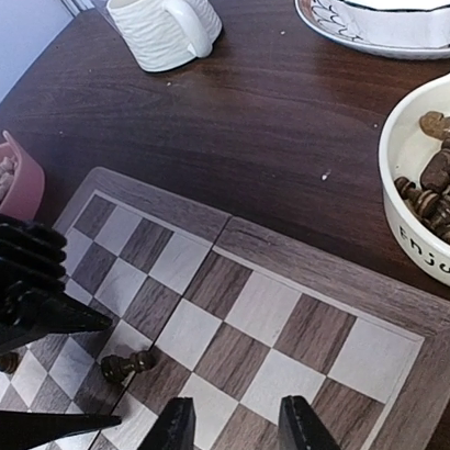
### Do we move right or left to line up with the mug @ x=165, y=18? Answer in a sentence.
With the gripper as reference, the mug @ x=165, y=18 sits to the left.

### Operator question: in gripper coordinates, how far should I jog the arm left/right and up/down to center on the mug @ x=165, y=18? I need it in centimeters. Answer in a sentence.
Aligning the claw with the mug @ x=165, y=18 in the end effector's frame takes 6.4 centimeters left and 13.1 centimeters up.

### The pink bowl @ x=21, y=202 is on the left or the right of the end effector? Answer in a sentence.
To line up with the pink bowl @ x=21, y=202, the gripper must shift left.

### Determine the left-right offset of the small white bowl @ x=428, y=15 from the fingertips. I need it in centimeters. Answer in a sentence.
Lining my fingers up with the small white bowl @ x=428, y=15 takes a sideways move of 13.1 centimeters right.

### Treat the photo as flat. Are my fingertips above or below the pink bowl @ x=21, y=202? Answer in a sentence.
In the photo, the fingertips are below the pink bowl @ x=21, y=202.

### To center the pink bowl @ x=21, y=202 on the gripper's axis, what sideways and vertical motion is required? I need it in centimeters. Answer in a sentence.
To center the pink bowl @ x=21, y=202 on the tool axis, the gripper moves 20.3 centimeters left and 2.9 centimeters down.

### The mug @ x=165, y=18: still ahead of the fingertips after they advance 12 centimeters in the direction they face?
Yep

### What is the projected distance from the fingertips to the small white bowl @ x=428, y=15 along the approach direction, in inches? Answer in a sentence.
The fingertips would draw even with the small white bowl @ x=428, y=15 after a forward move of 7.0 inches.

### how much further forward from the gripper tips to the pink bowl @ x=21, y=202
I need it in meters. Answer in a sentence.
Ignoring sideways offset, the pink bowl @ x=21, y=202 is ahead of the fingertips along the gripper's pointing direction by 0.233 meters.

